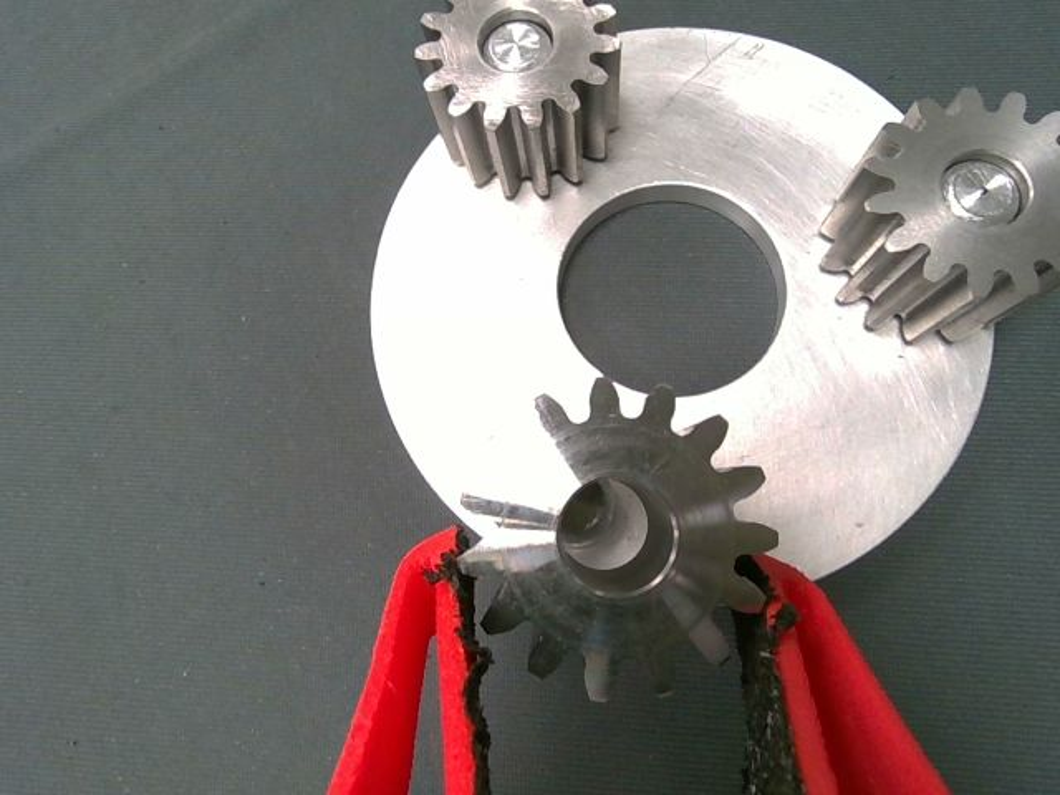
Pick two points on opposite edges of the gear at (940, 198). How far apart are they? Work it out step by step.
Real size ≈ 4.2 cm
Endpoints: (940, 108), (940, 332)
Apparent size = 332 - 108 = 224 px
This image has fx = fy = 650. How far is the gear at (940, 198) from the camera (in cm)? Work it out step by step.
Distance = focal length * real size / apparent size = 650 * 4.2 / 224 = 12.2 cm
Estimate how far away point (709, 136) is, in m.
0.15
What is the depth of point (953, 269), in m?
0.12
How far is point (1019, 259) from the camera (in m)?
0.11
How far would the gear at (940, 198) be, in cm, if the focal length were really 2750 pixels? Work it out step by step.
Distance = focal length * real size / apparent size = 2750 * 4.2 / 224 = 51.6 cm
